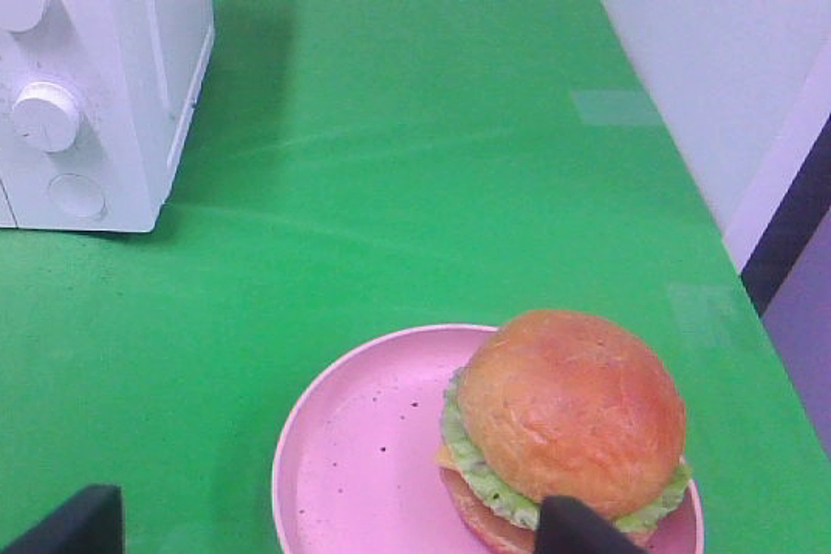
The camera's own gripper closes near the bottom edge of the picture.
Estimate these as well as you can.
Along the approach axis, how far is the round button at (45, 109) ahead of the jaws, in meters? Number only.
0.356
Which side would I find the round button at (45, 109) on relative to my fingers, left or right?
left
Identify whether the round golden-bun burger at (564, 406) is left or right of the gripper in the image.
right
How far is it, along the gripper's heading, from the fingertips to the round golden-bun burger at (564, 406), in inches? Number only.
7.6
